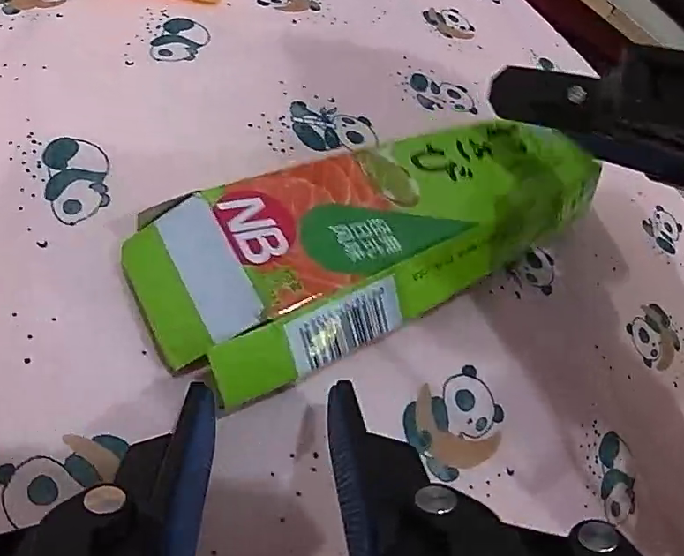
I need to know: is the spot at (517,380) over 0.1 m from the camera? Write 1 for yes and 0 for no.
1
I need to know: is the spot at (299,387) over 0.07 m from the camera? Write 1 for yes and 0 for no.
1
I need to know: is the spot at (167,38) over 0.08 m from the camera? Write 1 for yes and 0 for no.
1
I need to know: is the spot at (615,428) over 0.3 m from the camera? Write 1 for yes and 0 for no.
0
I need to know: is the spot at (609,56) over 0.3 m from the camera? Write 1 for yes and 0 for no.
1
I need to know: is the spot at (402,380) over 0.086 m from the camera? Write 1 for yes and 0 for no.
1
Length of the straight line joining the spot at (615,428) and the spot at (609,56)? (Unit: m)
0.404 m
